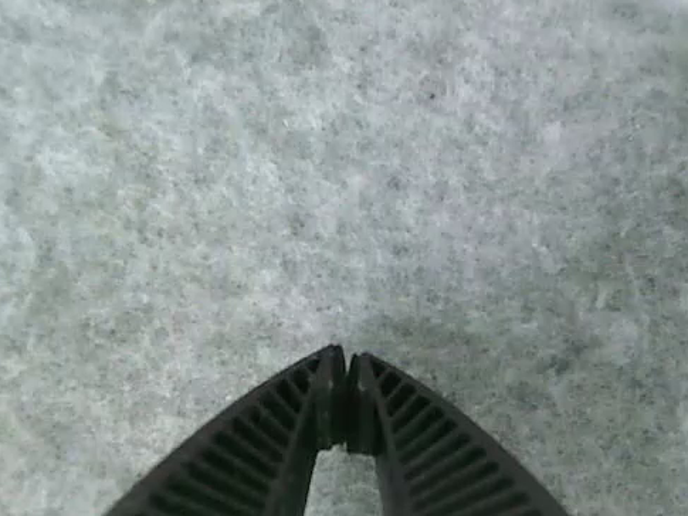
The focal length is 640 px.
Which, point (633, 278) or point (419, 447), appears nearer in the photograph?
point (419, 447)

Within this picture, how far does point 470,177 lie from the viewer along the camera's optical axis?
142mm

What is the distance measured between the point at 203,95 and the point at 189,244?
0.03 metres

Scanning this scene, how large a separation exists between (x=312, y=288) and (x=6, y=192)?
6.7 centimetres

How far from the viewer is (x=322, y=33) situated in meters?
0.14

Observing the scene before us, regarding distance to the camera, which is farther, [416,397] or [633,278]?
[633,278]

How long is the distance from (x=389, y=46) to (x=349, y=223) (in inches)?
1.63

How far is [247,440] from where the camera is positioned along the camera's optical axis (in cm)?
10.2

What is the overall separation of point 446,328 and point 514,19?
72 mm

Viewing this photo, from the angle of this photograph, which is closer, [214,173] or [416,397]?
[416,397]

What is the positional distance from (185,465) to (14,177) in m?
0.08

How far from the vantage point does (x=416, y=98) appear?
0.14 meters

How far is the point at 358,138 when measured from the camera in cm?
14.3

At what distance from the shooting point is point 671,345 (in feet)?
0.46

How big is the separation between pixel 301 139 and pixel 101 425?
2.88 inches

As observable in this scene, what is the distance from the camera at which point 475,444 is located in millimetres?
96

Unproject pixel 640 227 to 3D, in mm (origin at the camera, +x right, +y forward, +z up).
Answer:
(67, 142, 7)

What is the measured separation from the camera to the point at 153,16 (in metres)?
0.14

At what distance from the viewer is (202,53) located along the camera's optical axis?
144 mm

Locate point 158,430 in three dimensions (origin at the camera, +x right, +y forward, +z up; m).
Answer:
(-0.038, 0.136, -0.036)

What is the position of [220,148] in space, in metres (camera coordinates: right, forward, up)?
(-0.027, 0.142, 0.024)
